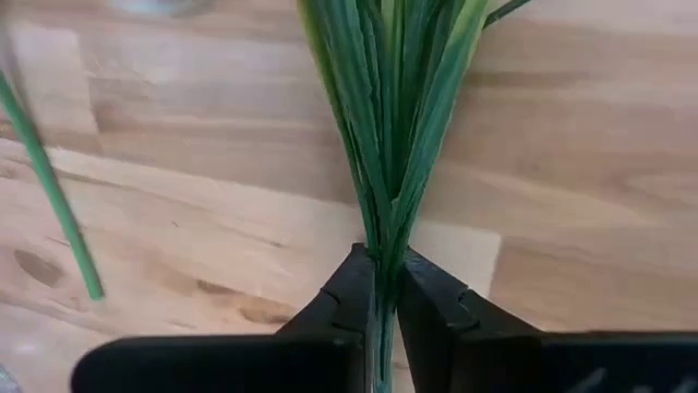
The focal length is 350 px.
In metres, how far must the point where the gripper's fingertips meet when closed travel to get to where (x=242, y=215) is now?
0.052

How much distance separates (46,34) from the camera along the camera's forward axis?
0.394 ft

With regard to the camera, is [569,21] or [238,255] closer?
[569,21]

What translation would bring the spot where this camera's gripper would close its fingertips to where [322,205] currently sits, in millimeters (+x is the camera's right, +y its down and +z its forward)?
(-21, -16, 0)

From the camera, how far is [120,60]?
11.4 cm

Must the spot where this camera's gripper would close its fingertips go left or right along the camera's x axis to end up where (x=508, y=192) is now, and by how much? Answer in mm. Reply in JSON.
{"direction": "right", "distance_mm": 29}

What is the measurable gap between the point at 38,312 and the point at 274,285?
0.492 feet

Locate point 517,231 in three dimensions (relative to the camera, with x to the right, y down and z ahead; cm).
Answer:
(4.3, 1.0, 9.4)

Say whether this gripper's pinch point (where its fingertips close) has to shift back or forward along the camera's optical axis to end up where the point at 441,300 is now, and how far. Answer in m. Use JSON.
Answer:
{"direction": "back", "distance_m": 0.040}

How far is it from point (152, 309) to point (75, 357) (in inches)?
3.08

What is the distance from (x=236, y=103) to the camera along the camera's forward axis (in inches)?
4.20

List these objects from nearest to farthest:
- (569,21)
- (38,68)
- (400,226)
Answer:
1. (569,21)
2. (400,226)
3. (38,68)

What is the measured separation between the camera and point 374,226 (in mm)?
99

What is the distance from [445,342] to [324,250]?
0.059 meters

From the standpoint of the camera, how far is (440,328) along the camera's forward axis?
65mm

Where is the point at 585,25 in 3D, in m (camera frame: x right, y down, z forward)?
(0.049, -0.037, 0.075)

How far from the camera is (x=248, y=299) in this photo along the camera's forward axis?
13.3 centimetres

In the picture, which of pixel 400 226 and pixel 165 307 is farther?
pixel 165 307

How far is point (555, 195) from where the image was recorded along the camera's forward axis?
0.088 meters

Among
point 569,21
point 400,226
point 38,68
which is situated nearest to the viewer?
point 569,21

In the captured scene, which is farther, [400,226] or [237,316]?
[237,316]

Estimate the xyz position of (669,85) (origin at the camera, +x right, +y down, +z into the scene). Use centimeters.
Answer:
(6.6, -2.3, 7.4)

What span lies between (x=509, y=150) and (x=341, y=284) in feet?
0.173

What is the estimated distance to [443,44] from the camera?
0.083m

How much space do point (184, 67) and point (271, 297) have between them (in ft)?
0.270

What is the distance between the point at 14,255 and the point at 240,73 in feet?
0.534

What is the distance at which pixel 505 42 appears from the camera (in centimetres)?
8.1
